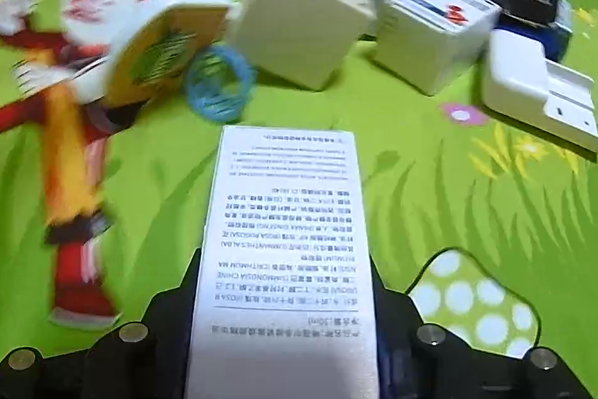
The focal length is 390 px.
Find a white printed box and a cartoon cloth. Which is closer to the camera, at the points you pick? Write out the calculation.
White printed box: pixel (287, 258), depth ~ 9.1 cm
Cartoon cloth: pixel (571, 226), depth ~ 13.6 cm
Compare the depths: 9.1 < 13.6
Answer: white printed box
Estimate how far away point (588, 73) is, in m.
0.220
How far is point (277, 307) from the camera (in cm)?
8.3
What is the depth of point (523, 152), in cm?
16.5
